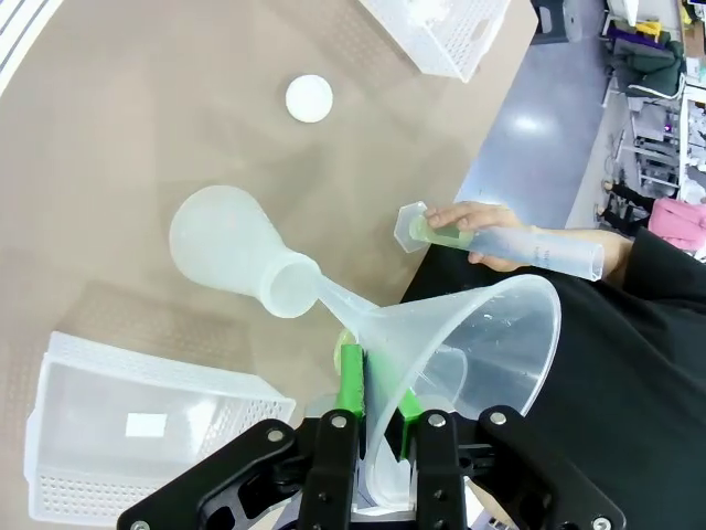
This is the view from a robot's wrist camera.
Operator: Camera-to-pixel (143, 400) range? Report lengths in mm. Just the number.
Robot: 396
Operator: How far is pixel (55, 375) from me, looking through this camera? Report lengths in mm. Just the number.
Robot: 321
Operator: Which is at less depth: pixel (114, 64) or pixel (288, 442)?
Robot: pixel (288, 442)
